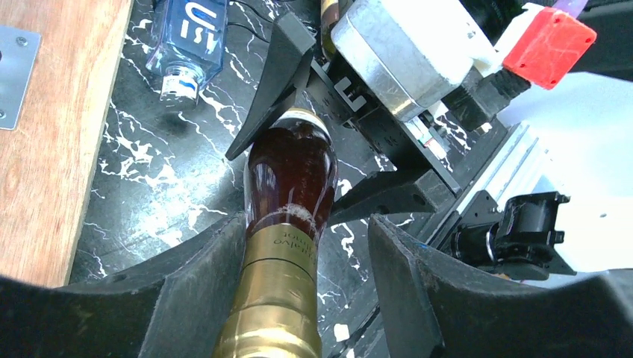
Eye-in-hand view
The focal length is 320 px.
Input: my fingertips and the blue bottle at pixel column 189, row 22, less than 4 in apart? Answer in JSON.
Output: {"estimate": false}
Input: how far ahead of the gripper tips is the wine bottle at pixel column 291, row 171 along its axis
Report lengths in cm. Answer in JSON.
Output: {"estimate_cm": 5.0}
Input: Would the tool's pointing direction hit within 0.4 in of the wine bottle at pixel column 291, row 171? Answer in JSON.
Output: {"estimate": false}
